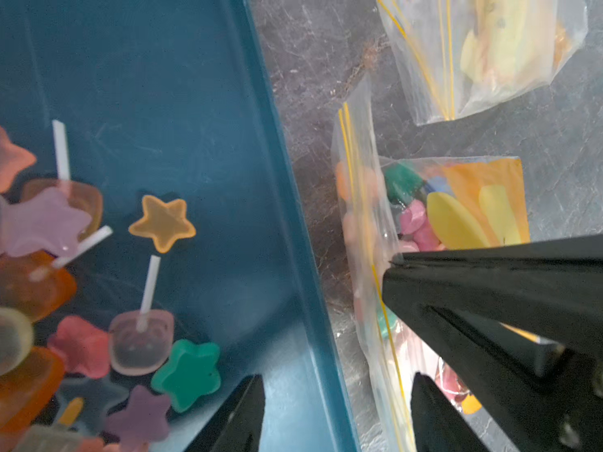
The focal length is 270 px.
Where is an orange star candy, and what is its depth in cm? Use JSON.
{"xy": [164, 225], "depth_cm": 12.7}
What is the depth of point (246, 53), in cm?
15.7
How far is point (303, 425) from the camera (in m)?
0.16
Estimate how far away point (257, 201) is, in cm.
15.2
